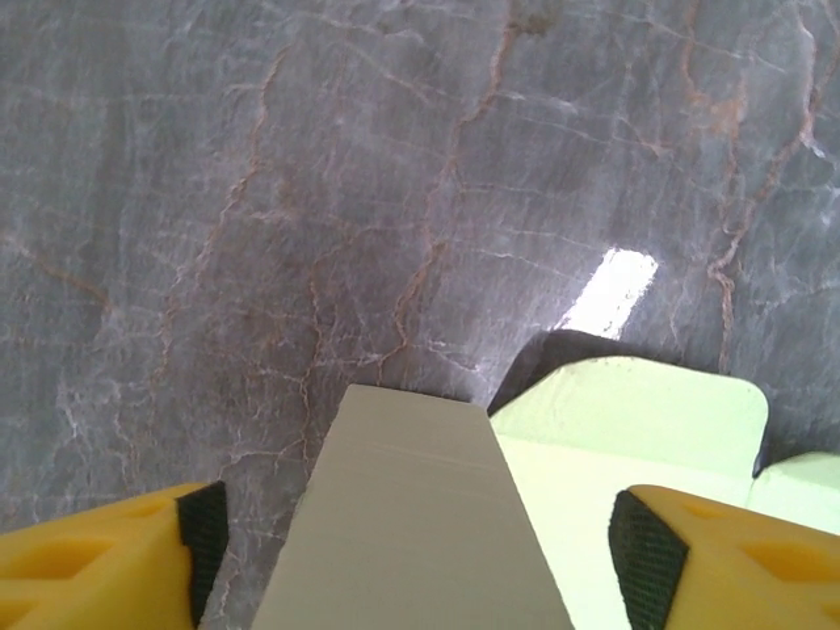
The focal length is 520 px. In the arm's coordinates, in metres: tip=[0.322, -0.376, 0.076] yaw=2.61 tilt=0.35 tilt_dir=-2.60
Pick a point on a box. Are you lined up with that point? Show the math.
Box: pixel (630, 420)
Going straight down, the gripper lands at: (420, 507)
Gap right in the image ≈ 0.073 m
Gap up in the image ≈ -0.008 m, ignoring height (the point only appears above the landing spot because of the viewpoint)
Image right, in the arm's axes = (cos(yaw), sin(yaw)) = (cos(2.61), sin(2.61)) = (-0.862, 0.507)
Image up, in the arm's axes = (-sin(yaw), cos(yaw)) = (-0.507, -0.862)
Move = gap right · image right + gap up · image up = 0.073 · (-0.862, 0.507) + (-0.008) · (-0.507, -0.862) = (-0.059, 0.044) m
New position = tip + move = (0.322, -0.376) + (-0.059, 0.044) = (0.263, -0.332) m
Distance to move = √((-0.059)² + 0.044²) = 0.074 m
Lined up (within 0.02 m)? 0.074 ≥ 0.02, so no
